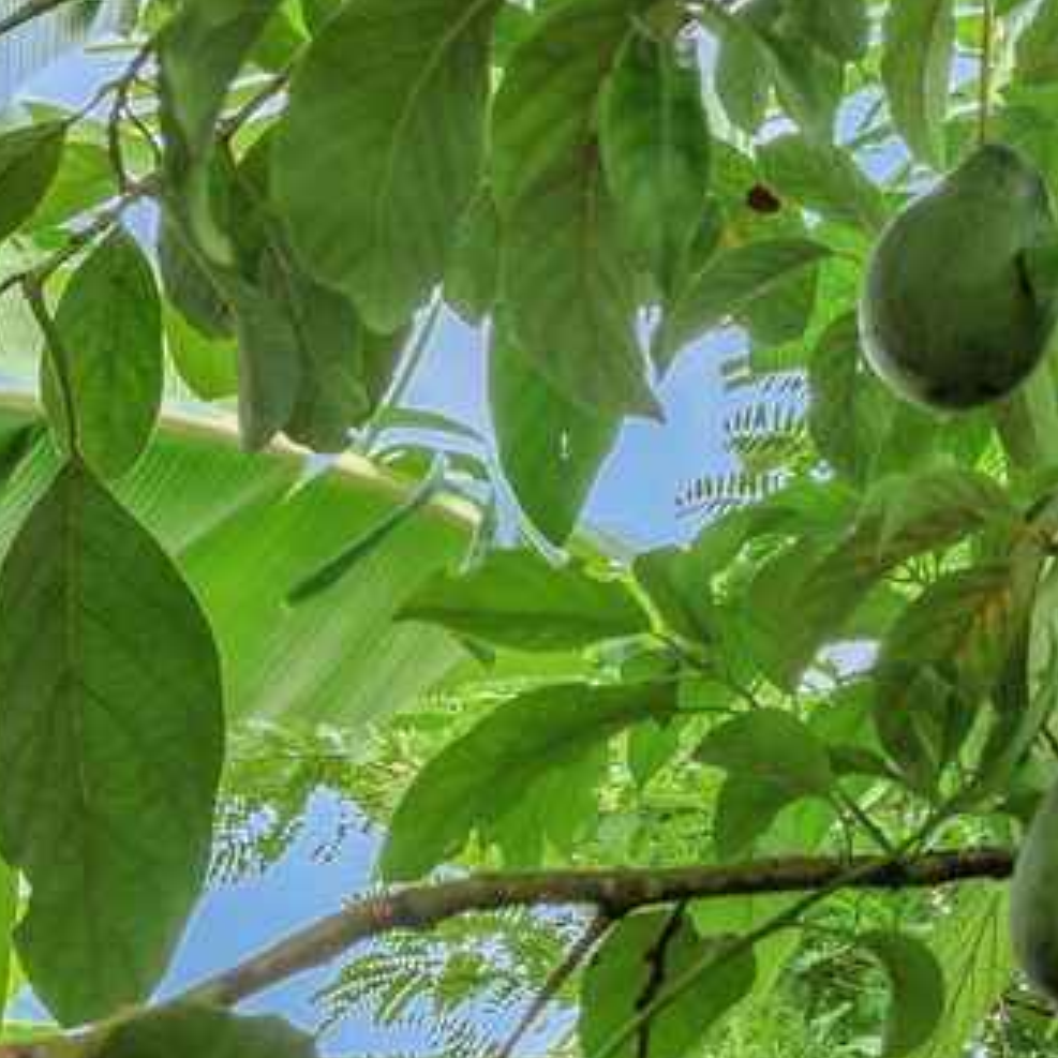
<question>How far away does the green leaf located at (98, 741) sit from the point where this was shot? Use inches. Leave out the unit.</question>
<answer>50.8</answer>
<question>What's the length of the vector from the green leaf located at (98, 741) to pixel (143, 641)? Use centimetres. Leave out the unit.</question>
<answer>4.4</answer>
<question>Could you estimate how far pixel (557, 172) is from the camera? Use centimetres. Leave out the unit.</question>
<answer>126.1</answer>
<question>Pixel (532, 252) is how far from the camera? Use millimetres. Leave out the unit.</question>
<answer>1257</answer>
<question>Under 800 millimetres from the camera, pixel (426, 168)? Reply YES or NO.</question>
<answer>NO</answer>
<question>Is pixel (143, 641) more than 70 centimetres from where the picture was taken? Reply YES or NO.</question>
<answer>YES</answer>
